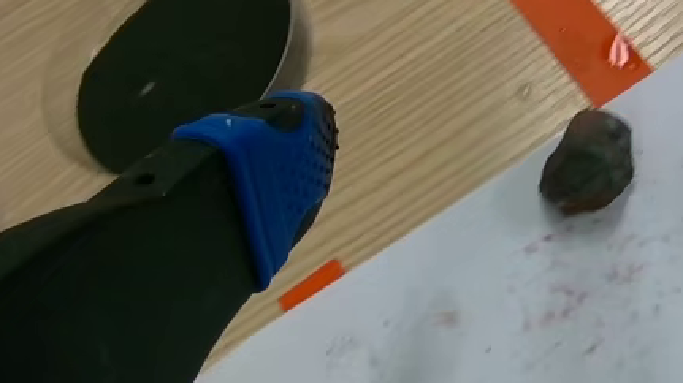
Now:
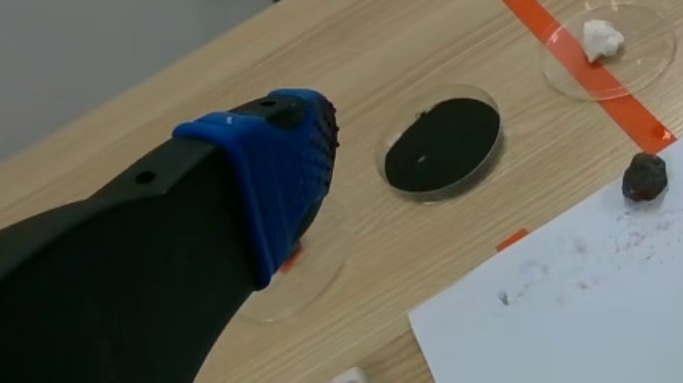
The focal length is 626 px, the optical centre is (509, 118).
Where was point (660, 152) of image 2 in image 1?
[617, 100]
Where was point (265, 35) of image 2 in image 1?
out of view
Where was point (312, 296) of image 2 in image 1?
out of view
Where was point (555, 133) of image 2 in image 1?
[407, 44]
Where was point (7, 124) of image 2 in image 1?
out of view
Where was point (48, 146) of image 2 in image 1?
out of view
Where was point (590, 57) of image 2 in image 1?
out of view
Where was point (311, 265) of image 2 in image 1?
out of view
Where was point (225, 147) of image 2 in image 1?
on the gripper
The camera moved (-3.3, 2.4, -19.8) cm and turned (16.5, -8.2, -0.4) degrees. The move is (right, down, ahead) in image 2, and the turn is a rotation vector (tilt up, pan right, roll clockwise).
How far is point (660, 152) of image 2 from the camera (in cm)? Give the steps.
Match in image 1: (617, 100)
Lens distortion: small
Corrected for the turn = (617, 100) rotated by (-16.5, 8.2, 0.4) degrees = (718, 288)
Disparity in y = 288 - 152 = 136 px
Pixels from centre = 288 - 118 = 170 px
Depth = (focal length * move down - pixels from centre * move ahead) / disparity = (626 * 2.4 - 170 * (-19.8)) / 136 = (1502.4 - (-3366)) / 136 = 4868.4 / 136 = 35.8 cm
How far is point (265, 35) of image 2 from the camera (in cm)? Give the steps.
Match in image 1: out of view, so can't triangulate
Depth ~ 57.9 cm
